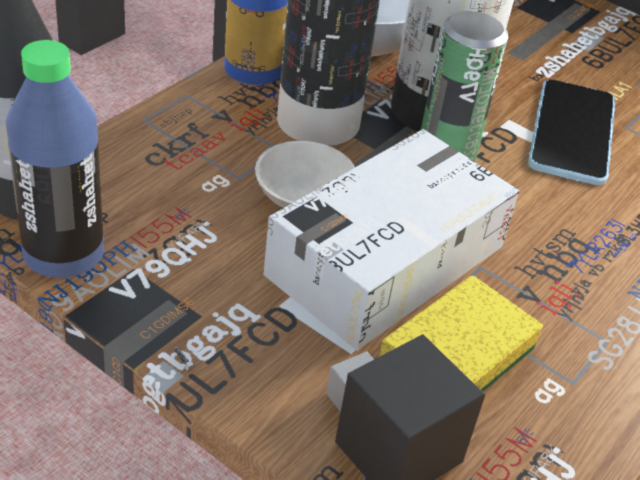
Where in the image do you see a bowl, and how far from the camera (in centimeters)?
[298, 169], 87.1 centimeters

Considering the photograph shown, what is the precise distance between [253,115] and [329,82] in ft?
0.32

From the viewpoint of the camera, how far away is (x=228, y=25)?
94.5 cm

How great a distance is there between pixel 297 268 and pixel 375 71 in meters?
0.33

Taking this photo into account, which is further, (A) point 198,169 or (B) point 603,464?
(A) point 198,169

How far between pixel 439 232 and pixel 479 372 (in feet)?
0.36

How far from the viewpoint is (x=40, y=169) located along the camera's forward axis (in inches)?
27.17

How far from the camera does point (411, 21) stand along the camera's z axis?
0.89 meters

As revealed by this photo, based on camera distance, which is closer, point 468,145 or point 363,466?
point 363,466

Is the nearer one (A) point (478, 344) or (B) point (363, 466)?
(B) point (363, 466)

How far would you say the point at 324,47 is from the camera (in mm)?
842

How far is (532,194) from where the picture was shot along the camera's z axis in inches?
35.04

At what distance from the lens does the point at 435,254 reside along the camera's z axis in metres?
0.74

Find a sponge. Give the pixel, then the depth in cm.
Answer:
[473, 331], 72.6 cm

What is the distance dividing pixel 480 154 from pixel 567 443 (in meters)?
0.32

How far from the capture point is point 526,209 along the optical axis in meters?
0.87

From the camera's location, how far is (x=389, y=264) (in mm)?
717

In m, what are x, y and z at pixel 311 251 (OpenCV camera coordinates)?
(-0.006, 0.008, 0.723)

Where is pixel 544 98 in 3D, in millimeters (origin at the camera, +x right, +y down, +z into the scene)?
(216, -136, 988)
